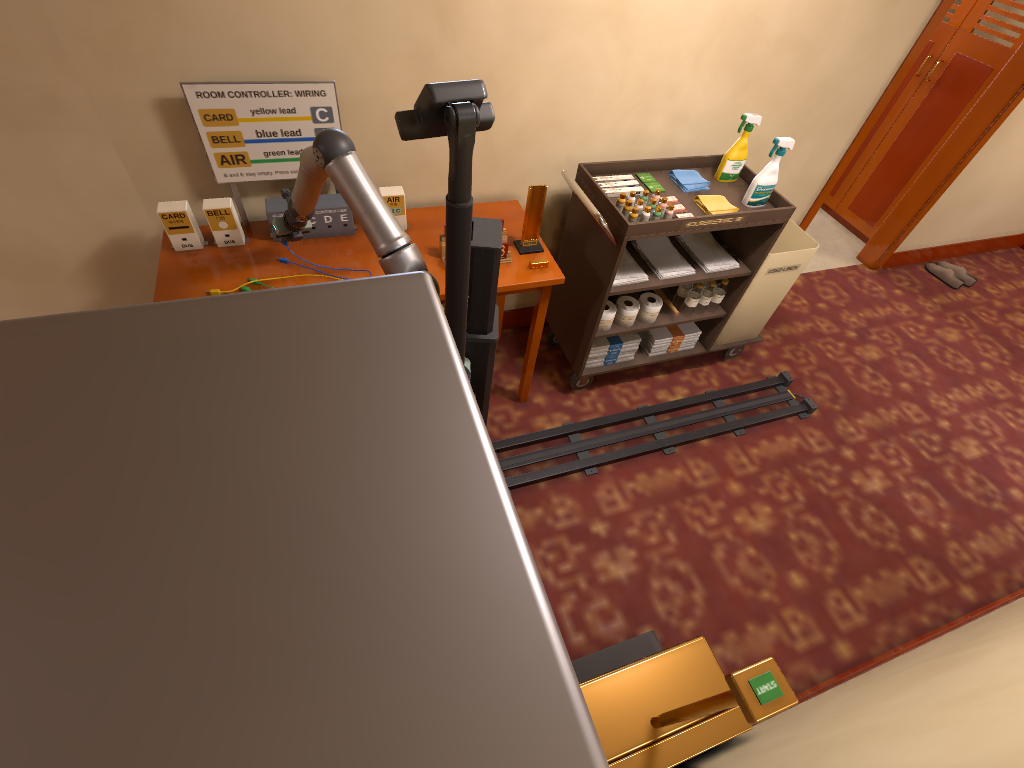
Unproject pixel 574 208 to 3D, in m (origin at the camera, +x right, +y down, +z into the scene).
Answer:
(0.264, -0.741, 2.074)

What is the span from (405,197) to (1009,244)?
4845 mm

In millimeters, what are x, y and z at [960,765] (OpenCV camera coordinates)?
(499, 424, 546)

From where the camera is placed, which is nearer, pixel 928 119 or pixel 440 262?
pixel 440 262

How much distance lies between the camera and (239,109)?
4.958 feet

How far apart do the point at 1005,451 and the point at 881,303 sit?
1.159 m

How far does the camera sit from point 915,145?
10.874 feet

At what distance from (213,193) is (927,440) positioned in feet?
11.385

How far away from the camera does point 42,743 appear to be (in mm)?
239

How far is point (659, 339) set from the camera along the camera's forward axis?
2.401 metres

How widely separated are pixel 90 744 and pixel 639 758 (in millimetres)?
1414

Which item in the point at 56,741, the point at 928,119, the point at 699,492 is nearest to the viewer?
the point at 56,741

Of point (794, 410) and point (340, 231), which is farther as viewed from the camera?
point (794, 410)

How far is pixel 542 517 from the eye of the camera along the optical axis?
6.760 feet

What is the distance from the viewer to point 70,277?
1.785 meters

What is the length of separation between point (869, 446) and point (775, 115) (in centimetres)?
168.5

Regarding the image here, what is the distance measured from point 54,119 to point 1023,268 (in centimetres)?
581.7

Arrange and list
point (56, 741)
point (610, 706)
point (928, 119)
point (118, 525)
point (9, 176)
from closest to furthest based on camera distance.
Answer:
1. point (56, 741)
2. point (118, 525)
3. point (610, 706)
4. point (9, 176)
5. point (928, 119)

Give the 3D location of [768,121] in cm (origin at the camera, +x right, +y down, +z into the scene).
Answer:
(118.4, -121.2, 226.8)

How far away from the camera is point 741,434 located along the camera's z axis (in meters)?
2.447

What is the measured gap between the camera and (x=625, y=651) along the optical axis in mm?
1740

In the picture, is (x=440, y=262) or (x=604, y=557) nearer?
(x=440, y=262)

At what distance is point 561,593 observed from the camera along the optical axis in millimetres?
1872
